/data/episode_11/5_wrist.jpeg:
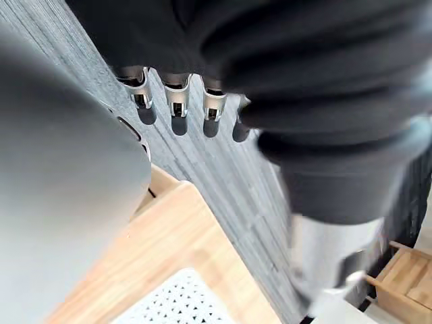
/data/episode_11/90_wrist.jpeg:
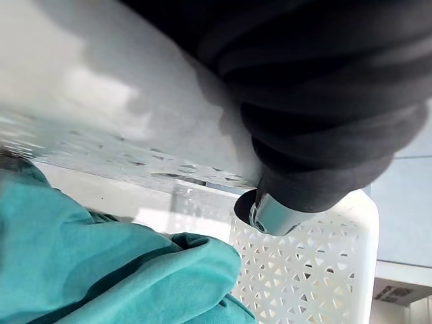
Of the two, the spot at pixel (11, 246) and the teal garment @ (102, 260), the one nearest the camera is the spot at pixel (11, 246).
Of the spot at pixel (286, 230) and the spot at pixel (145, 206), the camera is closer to the spot at pixel (286, 230).
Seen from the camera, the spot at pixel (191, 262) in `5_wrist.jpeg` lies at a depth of 25.7cm.
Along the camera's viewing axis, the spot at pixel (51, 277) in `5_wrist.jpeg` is 11.3cm out.
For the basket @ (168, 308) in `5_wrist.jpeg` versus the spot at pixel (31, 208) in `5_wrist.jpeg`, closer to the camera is the spot at pixel (31, 208) in `5_wrist.jpeg`.
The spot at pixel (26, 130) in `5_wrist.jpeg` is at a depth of 11.0cm.
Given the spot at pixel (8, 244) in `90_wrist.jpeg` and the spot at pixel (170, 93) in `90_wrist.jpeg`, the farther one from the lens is the spot at pixel (8, 244) in `90_wrist.jpeg`.
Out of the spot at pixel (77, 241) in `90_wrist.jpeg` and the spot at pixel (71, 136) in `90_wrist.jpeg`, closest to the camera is the spot at pixel (71, 136) in `90_wrist.jpeg`.
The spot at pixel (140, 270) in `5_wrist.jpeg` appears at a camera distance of 23.1cm.
